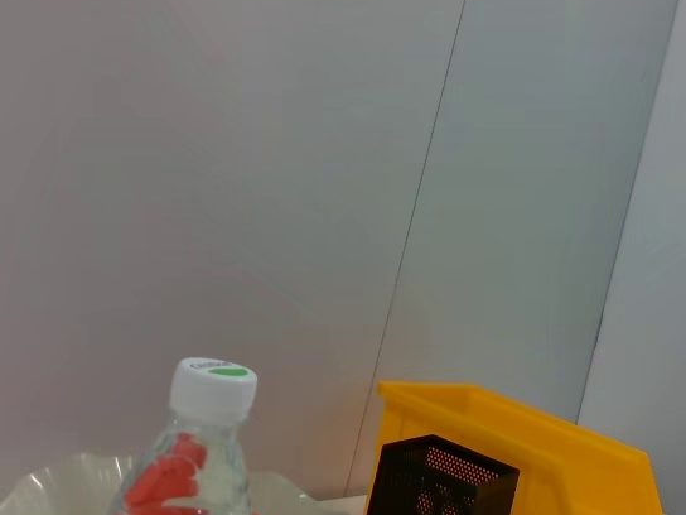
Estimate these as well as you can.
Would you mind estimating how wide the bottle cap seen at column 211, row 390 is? The bottle cap seen at column 211, row 390: about 3.1 cm.
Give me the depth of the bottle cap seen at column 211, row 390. 28.8 cm from the camera.
